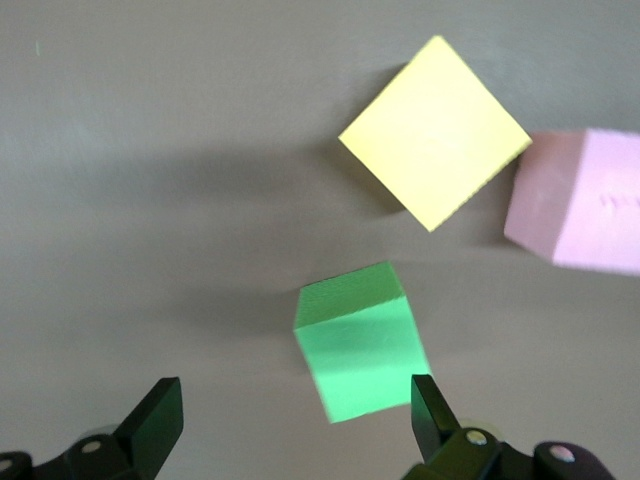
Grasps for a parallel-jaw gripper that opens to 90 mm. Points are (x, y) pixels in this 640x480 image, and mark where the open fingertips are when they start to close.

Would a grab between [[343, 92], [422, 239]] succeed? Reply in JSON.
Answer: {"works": true}

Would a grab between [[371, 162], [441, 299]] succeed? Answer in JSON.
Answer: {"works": false, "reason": "finger_hits_object"}

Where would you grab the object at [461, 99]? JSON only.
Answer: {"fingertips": [[363, 77], [474, 196]]}

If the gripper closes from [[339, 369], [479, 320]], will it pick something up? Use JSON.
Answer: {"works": false, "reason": "finger_hits_object"}

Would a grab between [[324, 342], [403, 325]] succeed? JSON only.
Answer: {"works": false, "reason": "too_narrow"}

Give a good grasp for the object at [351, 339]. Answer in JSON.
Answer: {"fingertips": [[300, 353], [430, 314]]}

